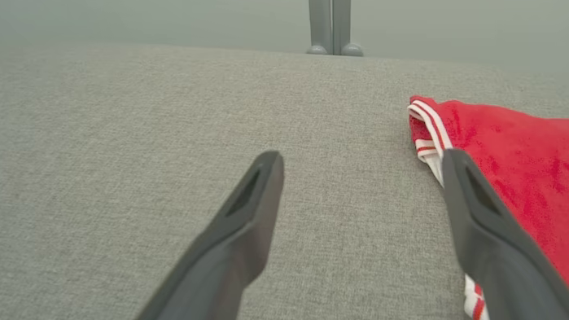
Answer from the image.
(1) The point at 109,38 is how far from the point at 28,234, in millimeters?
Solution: 574 mm
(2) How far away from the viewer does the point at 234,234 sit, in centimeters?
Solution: 8.5 cm
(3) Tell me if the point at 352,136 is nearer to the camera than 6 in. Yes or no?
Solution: no
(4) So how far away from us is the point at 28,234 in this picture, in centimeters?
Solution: 23.4 cm
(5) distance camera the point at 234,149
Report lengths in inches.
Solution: 10.7 in
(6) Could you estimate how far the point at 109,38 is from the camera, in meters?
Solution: 0.726 m
